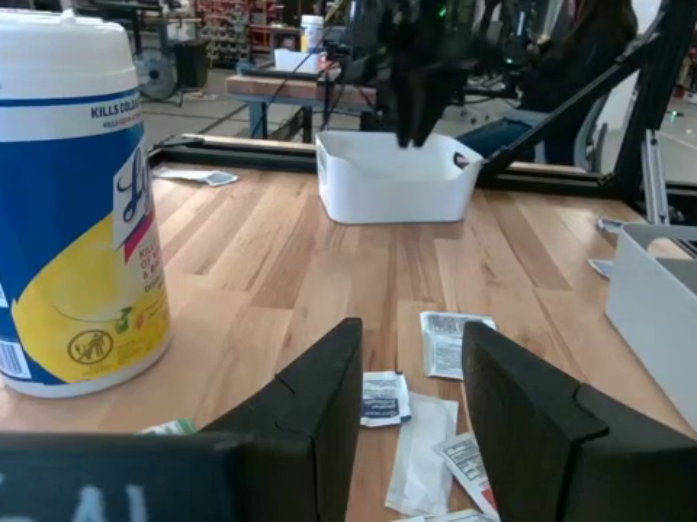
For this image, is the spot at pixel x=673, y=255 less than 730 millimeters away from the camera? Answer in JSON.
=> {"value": true}
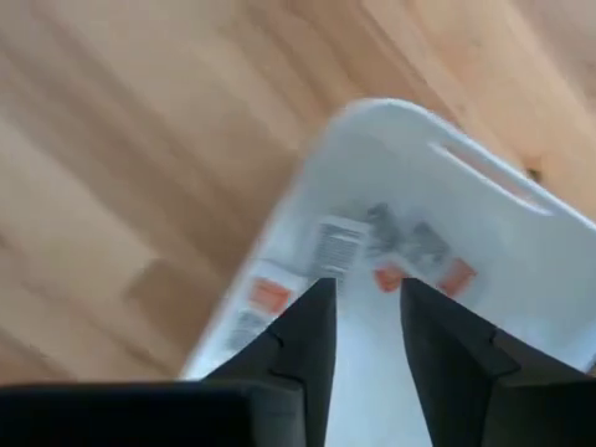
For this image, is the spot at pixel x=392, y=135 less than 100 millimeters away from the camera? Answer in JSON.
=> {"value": false}
